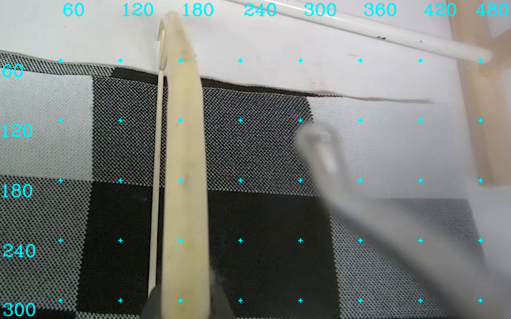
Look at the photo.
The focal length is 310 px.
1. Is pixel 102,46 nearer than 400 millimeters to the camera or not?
yes
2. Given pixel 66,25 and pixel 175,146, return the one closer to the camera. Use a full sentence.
Of pixel 175,146 and pixel 66,25, the one nearer the lens is pixel 175,146.
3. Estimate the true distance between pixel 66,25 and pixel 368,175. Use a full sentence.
Measured point to point, pixel 66,25 and pixel 368,175 are 271 millimeters apart.
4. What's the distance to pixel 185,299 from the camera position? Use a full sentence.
As far as I can tell, pixel 185,299 is 81 millimeters from the camera.
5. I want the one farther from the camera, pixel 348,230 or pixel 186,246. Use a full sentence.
Of pixel 348,230 and pixel 186,246, the camera is farther from pixel 348,230.
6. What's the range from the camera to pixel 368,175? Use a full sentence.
In camera coordinates, pixel 368,175 has a depth of 270 millimeters.
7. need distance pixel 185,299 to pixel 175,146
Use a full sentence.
The distance of pixel 185,299 from pixel 175,146 is about 40 millimeters.
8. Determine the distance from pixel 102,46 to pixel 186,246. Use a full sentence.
The Euclidean distance from pixel 102,46 to pixel 186,246 measures 212 millimeters.
